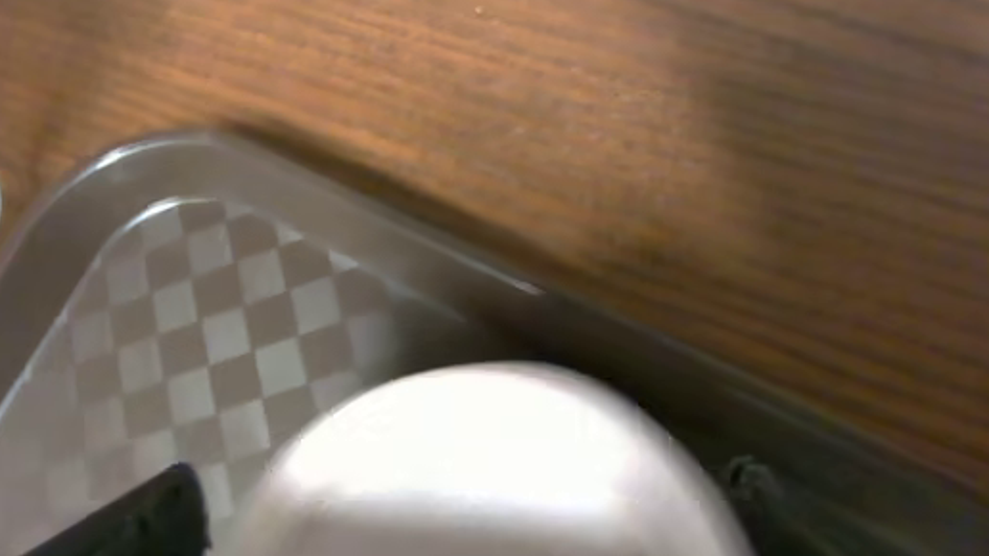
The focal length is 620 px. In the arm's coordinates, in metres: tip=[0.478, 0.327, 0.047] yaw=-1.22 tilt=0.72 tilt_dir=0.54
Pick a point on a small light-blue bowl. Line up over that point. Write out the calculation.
Small light-blue bowl: pixel (493, 507)
Going straight down, the gripper lands at: (447, 519)
Error right in the picture: about 0.010 m
Error up in the picture: about 0.003 m
Picture right, in the arm's axes = (cos(yaw), sin(yaw)) = (cos(-1.22), sin(-1.22)) = (0.344, -0.939)
Picture up, in the arm's axes = (-sin(yaw), cos(yaw)) = (0.939, 0.344)
Move = error right * picture right + error up * picture up = 0.010 * (0.344, -0.939) + 0.003 * (0.939, 0.344) = (0.006, -0.008) m
Target = tip + move = (0.478, 0.327) + (0.006, -0.008) = (0.484, 0.319) m
Length of the move = sqrt(0.006^2 + (-0.008)^2) = 0.010 m
Lined up before moving (within 0.02 m)? 0.010 < 0.02, so yes
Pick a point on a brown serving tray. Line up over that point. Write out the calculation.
Brown serving tray: pixel (207, 313)
Going straight down, the gripper lands at: (447, 519)
Error right in the picture: about -0.074 m
Error up in the picture: about 0.046 m
Picture right, in the arm's axes = (cos(yaw), sin(yaw)) = (cos(-1.22), sin(-1.22)) = (0.344, -0.939)
Picture up, in the arm's axes = (-sin(yaw), cos(yaw)) = (0.939, 0.344)
Move = error right * picture right + error up * picture up = -0.074 * (0.344, -0.939) + 0.046 * (0.939, 0.344) = (0.018, 0.085) m
Target = tip + move = (0.478, 0.327) + (0.018, 0.085) = (0.496, 0.412) m
Length of the move = sqrt(0.018^2 + 0.085^2) = 0.087 m
Lined up before moving (within 0.02 m)? 0.087 >= 0.02, so no
